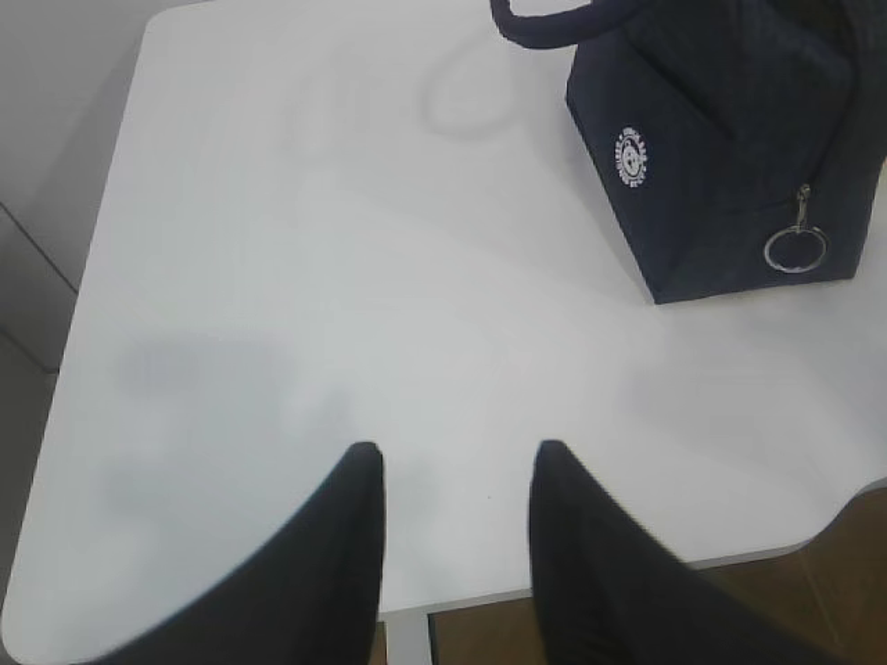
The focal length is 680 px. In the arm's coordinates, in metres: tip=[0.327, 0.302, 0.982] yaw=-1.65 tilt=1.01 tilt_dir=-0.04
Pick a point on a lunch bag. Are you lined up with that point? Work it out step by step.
Lunch bag: at (707, 153)
Where the gripper would land if lowered straight down: below the image
Gap right in the image ≈ 0.110 m
Gap up in the image ≈ 0.202 m
Image right, in the arm's axes = (cos(yaw), sin(yaw)) = (cos(-1.65), sin(-1.65)) = (-0.079, -0.997)
Image up, in the arm's axes = (-sin(yaw), cos(yaw)) = (0.997, -0.079)
Move = gap right · image right + gap up · image up = 0.110 · (-0.079, -0.997) + 0.202 · (0.997, -0.079) = (0.193, -0.126) m
Goal = tip + move = (0.327, 0.302) + (0.193, -0.126) = (0.520, 0.176) m
Distance to move = √(0.193² + (-0.126)²) = 0.230 m
Lined up (within 0.02 m)? 0.230 ≥ 0.02, so no
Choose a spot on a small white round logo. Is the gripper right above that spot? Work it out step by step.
Small white round logo: at (632, 155)
Where the gripper would land if lowered straight down: below the image
Gap right in the image ≈ 0.090 m
Gap up in the image ≈ 0.247 m
Image right, in the arm's axes = (cos(yaw), sin(yaw)) = (cos(-1.65), sin(-1.65)) = (-0.079, -0.997)
Image up, in the arm's axes = (-sin(yaw), cos(yaw)) = (0.997, -0.079)
Move = gap right · image right + gap up · image up = 0.090 · (-0.079, -0.997) + 0.247 · (0.997, -0.079) = (0.239, -0.109) m
Goal = tip + move = (0.327, 0.302) + (0.239, -0.109) = (0.566, 0.193) m
Distance to move = √(0.239² + (-0.109)²) = 0.263 m
Lined up (within 0.02 m)? 0.263 ≥ 0.02, so no
